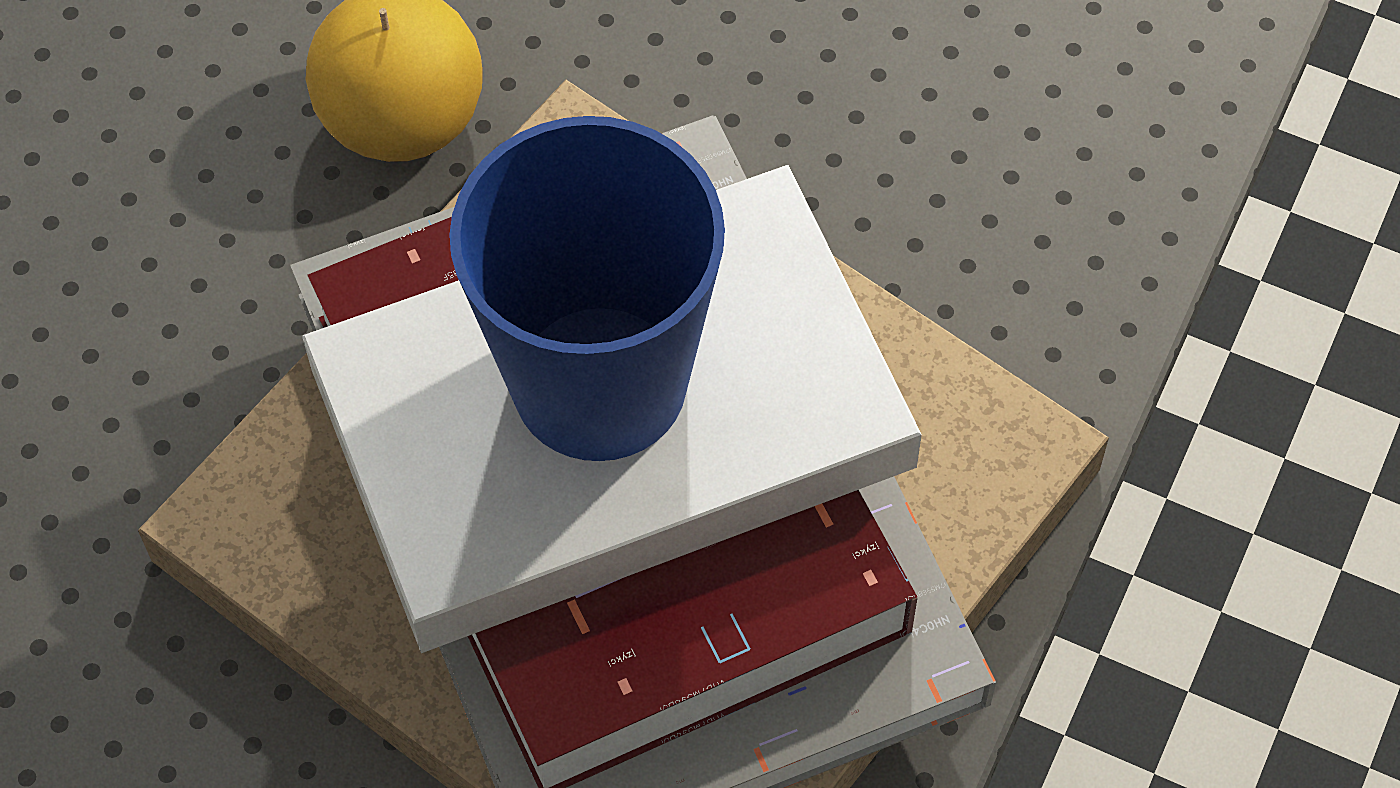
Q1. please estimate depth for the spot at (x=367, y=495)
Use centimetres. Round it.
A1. Maybe 84 centimeters.

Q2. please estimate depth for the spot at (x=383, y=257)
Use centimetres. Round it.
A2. Maybe 91 centimeters.

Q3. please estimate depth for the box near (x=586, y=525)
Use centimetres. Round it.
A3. Maybe 84 centimeters.

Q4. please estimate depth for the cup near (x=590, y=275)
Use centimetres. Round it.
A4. Maybe 85 centimeters.

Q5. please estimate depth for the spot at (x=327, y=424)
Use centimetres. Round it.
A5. Maybe 94 centimeters.

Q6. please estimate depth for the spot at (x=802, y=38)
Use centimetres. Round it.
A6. Maybe 104 centimeters.

